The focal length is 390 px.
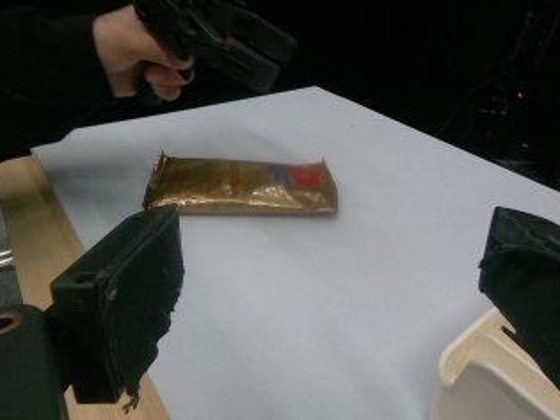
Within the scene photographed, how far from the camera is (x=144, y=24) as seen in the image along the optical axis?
32.0cm

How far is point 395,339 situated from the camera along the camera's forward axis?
10.93 inches

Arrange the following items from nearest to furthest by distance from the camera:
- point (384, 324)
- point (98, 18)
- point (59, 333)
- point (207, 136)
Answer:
1. point (59, 333)
2. point (384, 324)
3. point (98, 18)
4. point (207, 136)

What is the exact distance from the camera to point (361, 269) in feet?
1.10

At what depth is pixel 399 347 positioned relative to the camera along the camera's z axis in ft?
0.89

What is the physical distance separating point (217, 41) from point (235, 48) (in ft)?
0.05

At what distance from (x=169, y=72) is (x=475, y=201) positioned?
0.36m

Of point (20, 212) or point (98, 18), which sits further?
point (20, 212)

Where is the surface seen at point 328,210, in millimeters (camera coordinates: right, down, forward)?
(49, 1, 387)

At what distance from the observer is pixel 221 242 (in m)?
0.36

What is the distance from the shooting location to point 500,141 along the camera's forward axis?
1842mm

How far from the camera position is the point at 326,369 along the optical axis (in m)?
0.26

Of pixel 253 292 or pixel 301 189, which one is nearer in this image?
pixel 253 292

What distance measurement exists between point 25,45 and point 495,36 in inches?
61.54

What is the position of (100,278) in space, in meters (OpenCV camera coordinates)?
(-0.029, 0.011, 0.063)

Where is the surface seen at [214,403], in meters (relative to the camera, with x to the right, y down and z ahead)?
(-0.039, 0.117, 0.234)

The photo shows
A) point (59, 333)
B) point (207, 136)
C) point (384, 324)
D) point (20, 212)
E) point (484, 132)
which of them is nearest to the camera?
point (59, 333)

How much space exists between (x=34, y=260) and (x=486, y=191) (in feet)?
1.60

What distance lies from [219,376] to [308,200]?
196 millimetres

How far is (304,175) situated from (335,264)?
4.81 inches

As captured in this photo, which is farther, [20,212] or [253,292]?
[20,212]

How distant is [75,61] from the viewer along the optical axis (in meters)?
0.34

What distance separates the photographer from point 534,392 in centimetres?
18.9
